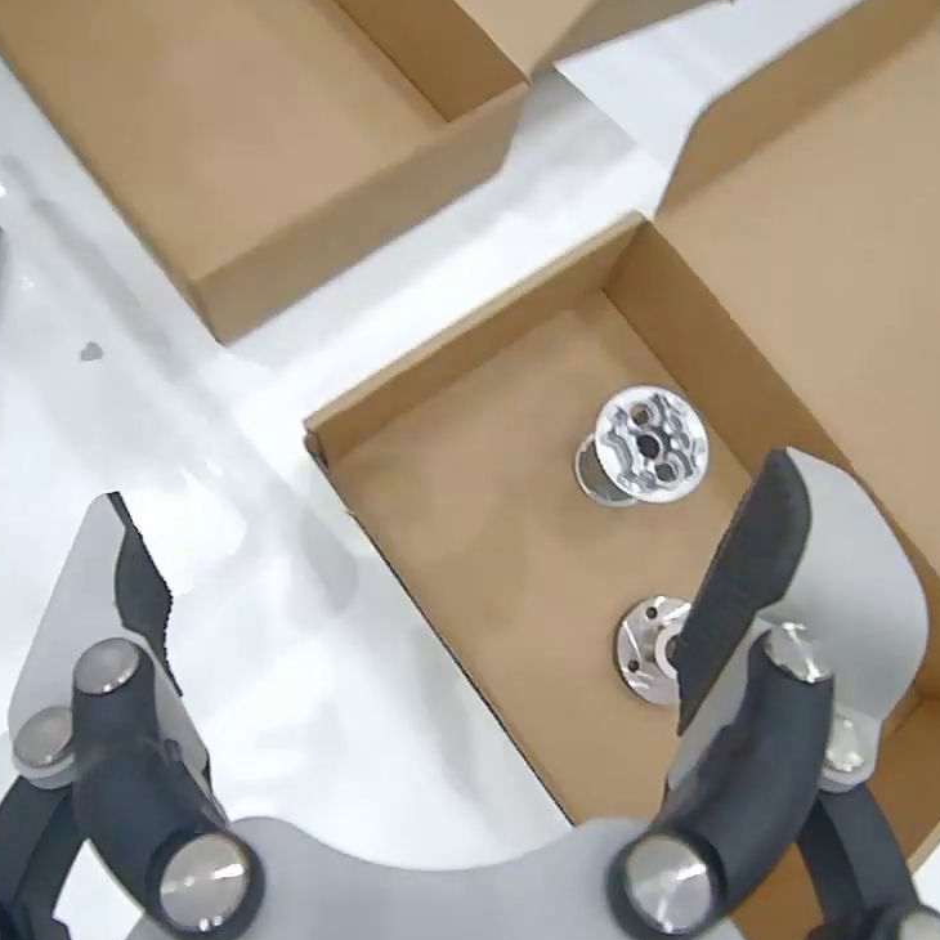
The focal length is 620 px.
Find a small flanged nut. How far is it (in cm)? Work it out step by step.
Position in the image: (644, 656)
Edge pixels: (642, 701), (655, 596)
Span in the image = √((655 − 642)² + (701 − 596)²) = 106 px
Actual span ≈ 5.1 cm
Distance from the camera = focal length × actual span / span in the image = 620 × 5.1 / 106 = 29.8 cm
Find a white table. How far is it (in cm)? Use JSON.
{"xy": [264, 397], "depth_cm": 33.6}
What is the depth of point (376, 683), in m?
0.29
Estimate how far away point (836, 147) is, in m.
0.33
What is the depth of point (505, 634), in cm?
31.0
